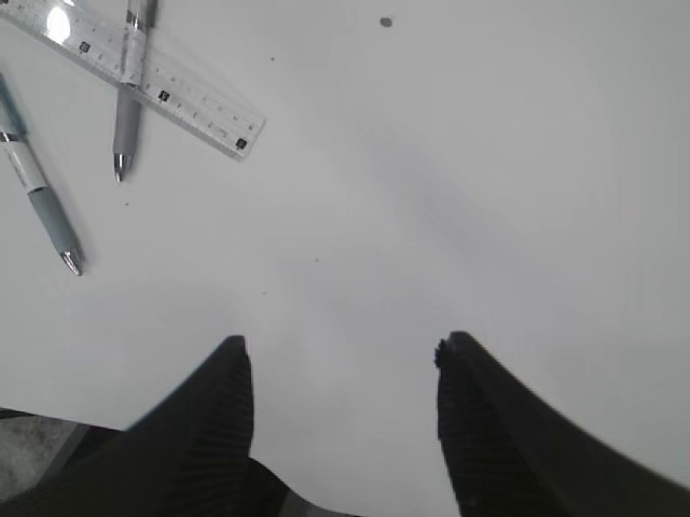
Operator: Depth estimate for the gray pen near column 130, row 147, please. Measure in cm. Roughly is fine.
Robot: Somewhere near 31 centimetres.
